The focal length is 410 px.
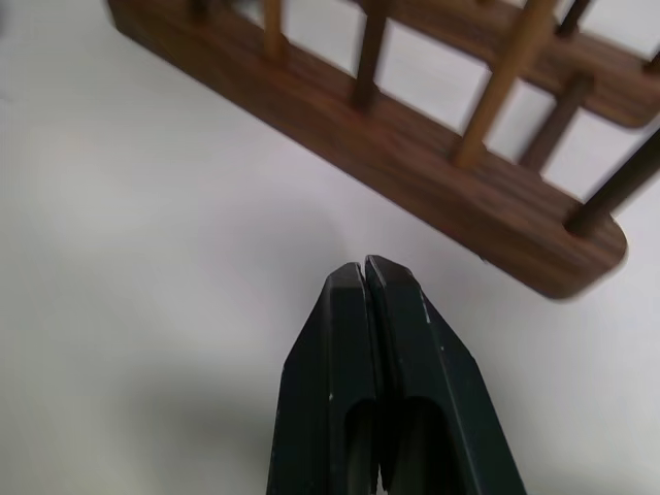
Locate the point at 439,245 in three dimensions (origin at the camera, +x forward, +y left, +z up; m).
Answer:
(0.130, -0.036, 0.001)

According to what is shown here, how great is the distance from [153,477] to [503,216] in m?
0.111

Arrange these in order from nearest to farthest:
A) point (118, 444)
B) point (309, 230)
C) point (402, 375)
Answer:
point (402, 375), point (118, 444), point (309, 230)

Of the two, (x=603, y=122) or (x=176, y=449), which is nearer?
(x=176, y=449)

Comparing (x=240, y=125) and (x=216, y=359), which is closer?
(x=216, y=359)

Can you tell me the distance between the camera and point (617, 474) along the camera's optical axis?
97 mm

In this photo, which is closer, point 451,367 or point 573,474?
point 451,367

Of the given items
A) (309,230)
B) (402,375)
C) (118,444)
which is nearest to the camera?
(402,375)

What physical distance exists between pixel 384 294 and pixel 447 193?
0.195ft

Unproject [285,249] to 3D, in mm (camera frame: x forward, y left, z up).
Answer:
(123, 12, 0)

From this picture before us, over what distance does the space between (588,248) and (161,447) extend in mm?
120

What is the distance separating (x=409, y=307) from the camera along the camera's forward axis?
72mm

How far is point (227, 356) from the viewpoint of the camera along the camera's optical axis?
105 mm

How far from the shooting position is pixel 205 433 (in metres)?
0.094

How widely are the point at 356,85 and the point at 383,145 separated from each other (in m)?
0.020

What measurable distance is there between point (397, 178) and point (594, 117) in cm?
10.8

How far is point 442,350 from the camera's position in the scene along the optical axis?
0.066 metres

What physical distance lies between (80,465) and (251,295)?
5.4cm

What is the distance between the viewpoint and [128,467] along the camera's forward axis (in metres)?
0.090

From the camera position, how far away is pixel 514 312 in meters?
0.119

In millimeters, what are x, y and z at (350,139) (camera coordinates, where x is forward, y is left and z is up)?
(132, -8, 35)

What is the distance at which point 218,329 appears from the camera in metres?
0.109

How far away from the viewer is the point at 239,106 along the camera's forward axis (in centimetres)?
15.6
